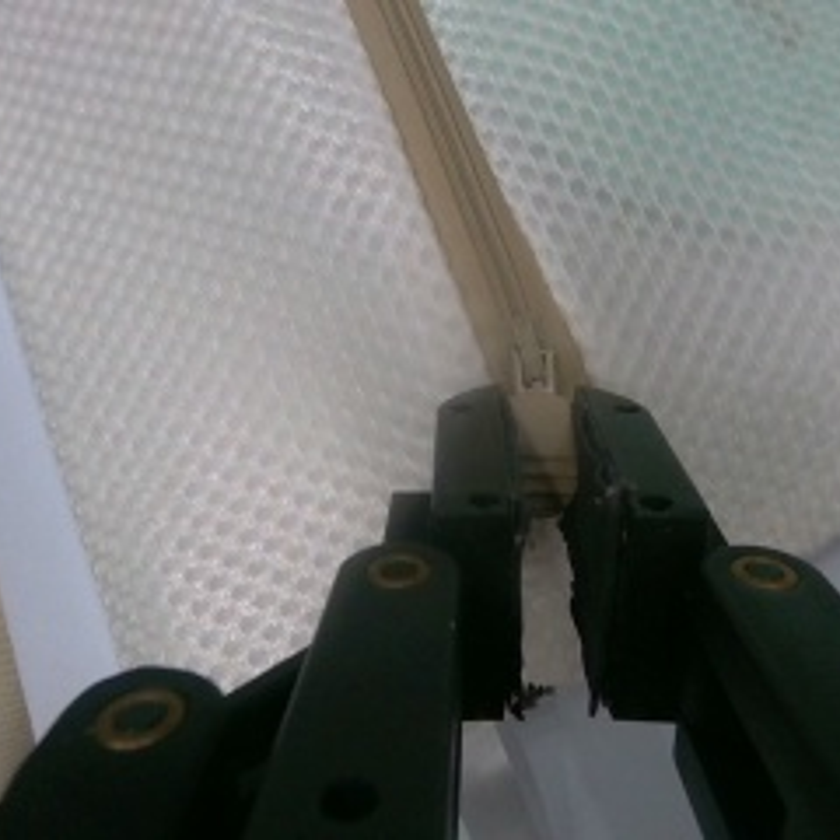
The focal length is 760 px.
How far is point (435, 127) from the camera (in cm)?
14.2
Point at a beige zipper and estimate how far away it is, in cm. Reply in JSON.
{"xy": [530, 355], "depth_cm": 11.0}
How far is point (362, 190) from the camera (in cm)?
14.1
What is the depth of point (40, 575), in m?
0.134
